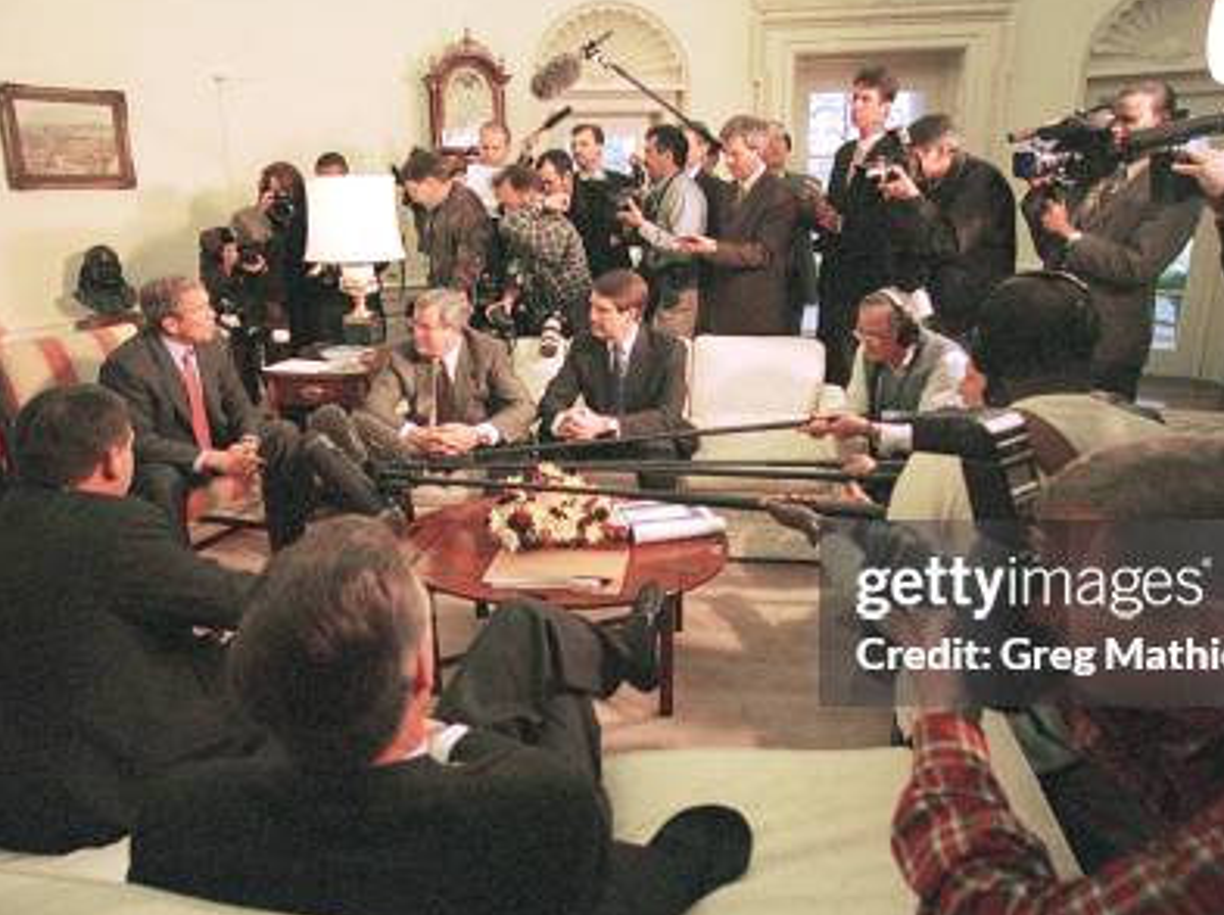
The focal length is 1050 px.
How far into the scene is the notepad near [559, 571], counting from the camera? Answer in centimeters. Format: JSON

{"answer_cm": 263.7}

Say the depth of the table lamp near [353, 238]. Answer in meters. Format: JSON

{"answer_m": 4.245}

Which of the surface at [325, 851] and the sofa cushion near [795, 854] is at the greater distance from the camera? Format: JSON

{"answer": "sofa cushion near [795, 854]"}

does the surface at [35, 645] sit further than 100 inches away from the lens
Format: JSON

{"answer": false}

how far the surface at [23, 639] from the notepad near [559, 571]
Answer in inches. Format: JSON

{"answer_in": 46.6}

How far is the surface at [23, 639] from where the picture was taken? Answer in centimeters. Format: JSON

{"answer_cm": 183.2}

